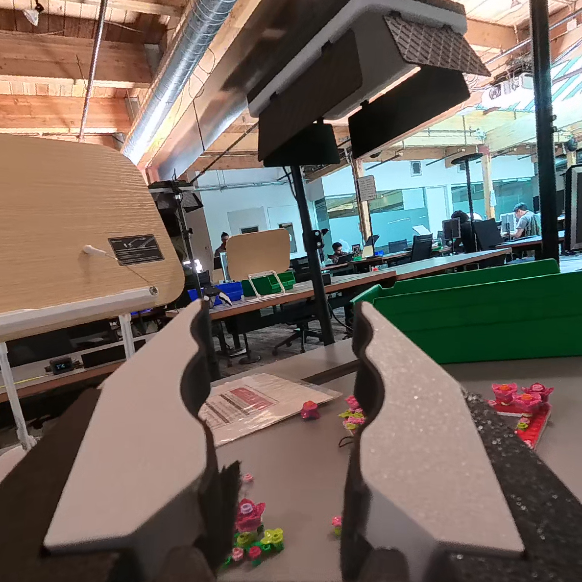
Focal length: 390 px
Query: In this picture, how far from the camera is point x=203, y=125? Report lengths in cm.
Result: 463.9 cm
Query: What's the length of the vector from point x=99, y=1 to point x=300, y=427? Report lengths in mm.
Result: 3908 mm
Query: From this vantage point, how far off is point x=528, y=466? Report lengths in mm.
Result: 72 mm
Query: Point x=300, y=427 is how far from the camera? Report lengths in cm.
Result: 40.0 cm
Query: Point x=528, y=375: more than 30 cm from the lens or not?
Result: Yes
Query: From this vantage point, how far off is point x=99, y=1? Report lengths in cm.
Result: 324.9 cm
